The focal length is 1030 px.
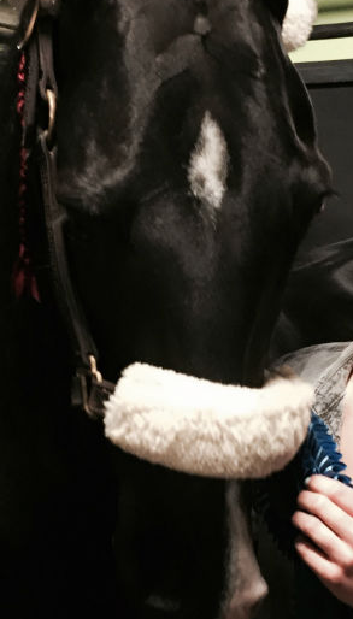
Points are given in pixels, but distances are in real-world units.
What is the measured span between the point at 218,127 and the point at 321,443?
0.82 ft

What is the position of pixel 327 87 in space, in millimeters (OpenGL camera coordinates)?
(421, 620, -2902)

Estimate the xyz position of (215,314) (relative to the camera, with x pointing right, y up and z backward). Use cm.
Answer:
(3, 0, -75)

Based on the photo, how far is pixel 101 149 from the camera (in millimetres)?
802

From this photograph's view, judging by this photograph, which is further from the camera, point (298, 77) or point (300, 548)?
point (298, 77)

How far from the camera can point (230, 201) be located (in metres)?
0.76

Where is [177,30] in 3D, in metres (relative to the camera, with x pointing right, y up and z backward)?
(0.00, 0.22, -0.83)

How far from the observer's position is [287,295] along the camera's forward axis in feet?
6.32

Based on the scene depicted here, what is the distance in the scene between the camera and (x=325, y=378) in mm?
946

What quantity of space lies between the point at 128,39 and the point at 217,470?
1.17 feet

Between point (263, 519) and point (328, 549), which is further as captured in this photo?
point (263, 519)

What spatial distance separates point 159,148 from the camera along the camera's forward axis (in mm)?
777

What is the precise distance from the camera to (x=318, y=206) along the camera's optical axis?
0.85 metres

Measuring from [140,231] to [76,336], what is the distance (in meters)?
0.13

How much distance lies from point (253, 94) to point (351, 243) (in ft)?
4.76

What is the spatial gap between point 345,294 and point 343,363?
1.02 metres

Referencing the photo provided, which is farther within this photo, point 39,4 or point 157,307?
point 39,4

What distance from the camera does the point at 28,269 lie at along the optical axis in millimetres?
988

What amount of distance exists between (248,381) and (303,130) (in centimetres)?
24

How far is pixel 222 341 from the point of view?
2.47ft

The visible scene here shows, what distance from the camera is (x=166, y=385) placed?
73 centimetres
